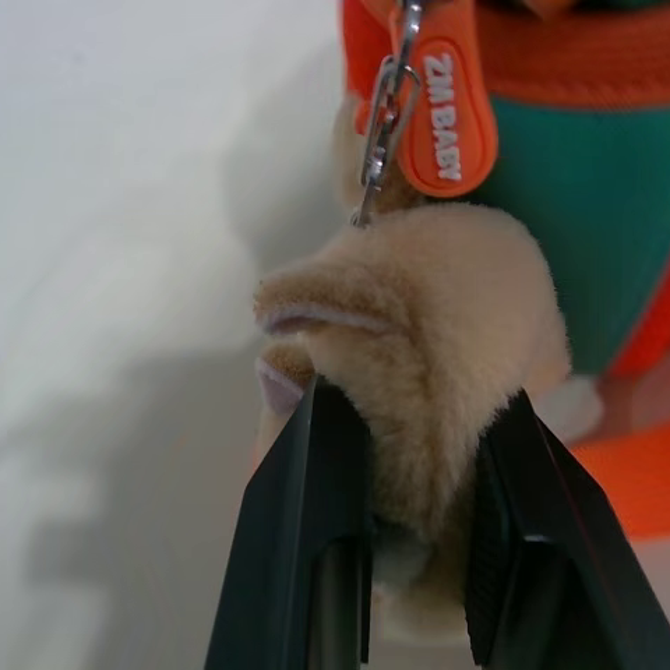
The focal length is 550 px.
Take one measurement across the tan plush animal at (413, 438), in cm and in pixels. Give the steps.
True size: about 6.3 cm
Edge pixels: (409, 209), (418, 640)
Size in pixels = sqrt((418 - 409)^2 + (640 - 209)^2) = 431 px
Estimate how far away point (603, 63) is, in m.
0.075
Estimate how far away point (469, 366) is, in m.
0.067
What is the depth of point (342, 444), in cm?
6.2
